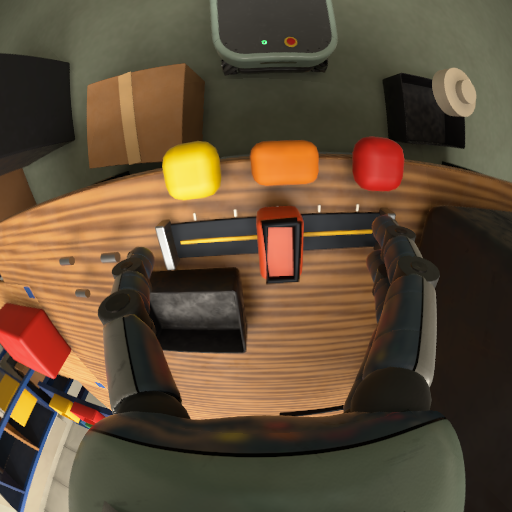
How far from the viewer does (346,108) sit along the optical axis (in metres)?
0.889

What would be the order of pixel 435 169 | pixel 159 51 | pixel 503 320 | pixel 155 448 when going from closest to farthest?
1. pixel 155 448
2. pixel 503 320
3. pixel 435 169
4. pixel 159 51

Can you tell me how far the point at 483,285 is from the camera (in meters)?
0.162

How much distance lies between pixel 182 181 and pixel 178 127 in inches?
24.37

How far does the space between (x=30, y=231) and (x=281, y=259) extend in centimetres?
51.9

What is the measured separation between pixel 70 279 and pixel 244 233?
1.291 ft

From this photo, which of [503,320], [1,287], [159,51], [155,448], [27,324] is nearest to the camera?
[155,448]

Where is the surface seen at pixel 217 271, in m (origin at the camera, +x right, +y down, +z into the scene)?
(-0.057, 0.023, 0.332)

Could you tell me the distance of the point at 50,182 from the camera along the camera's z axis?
1.044m

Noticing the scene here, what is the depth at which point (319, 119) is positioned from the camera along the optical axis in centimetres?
92.9

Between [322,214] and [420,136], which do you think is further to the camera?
[420,136]

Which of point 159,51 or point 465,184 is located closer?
point 465,184

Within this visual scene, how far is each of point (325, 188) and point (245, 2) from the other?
2.952 ft

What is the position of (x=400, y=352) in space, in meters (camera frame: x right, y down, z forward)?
(0.032, 0.021, 0.040)

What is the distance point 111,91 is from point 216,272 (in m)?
0.872

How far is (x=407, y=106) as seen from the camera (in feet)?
2.735

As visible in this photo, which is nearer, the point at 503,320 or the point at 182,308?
the point at 503,320

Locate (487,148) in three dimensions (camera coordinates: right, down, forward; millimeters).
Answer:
(1634, -759, 854)

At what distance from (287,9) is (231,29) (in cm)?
23.5

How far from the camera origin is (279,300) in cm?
37.6

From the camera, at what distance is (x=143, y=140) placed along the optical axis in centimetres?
70.2

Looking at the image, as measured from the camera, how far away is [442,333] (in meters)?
0.232

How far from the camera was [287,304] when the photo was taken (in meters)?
0.380
